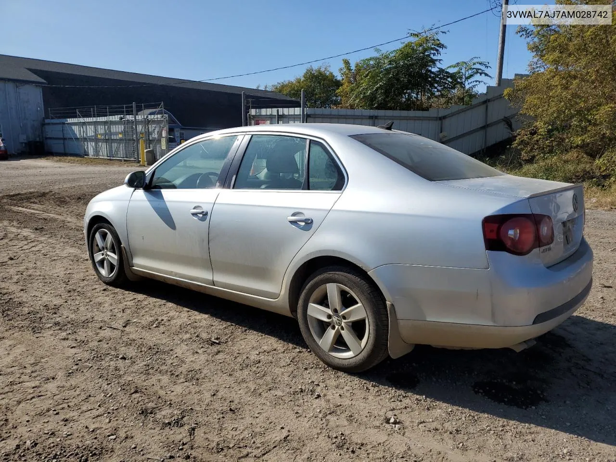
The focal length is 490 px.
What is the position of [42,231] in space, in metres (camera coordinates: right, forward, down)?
(-4.28, 7.97, 0.01)

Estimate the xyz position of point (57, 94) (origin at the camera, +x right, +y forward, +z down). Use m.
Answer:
(-20.14, 39.66, -10.95)

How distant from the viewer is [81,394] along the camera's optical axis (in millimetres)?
3020

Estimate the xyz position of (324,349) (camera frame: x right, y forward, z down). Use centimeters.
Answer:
(11, 335, 80)

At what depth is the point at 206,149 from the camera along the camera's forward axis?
4355 mm

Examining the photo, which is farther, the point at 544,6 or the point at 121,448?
the point at 544,6

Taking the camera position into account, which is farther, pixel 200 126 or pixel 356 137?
pixel 200 126

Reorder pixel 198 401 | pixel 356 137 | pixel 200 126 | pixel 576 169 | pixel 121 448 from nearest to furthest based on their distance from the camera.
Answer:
pixel 121 448 < pixel 198 401 < pixel 356 137 < pixel 576 169 < pixel 200 126

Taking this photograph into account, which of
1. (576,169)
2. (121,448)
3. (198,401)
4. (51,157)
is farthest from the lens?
(51,157)

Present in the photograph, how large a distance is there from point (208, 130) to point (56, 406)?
42.3m

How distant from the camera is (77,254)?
6.48m

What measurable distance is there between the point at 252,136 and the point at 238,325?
158 cm

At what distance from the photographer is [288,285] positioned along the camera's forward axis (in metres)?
3.47

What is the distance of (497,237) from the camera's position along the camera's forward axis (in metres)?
2.65

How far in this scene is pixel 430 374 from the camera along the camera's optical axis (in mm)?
3328

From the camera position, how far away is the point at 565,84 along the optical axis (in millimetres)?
11547

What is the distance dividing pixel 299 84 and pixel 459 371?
50.6 metres

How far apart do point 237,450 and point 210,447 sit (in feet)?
0.49

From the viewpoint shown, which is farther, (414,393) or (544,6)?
(544,6)

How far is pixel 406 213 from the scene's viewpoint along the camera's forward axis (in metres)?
2.91

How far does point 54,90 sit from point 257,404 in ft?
143

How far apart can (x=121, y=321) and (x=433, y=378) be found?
2606mm

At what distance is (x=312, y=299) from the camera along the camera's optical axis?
3.35 m
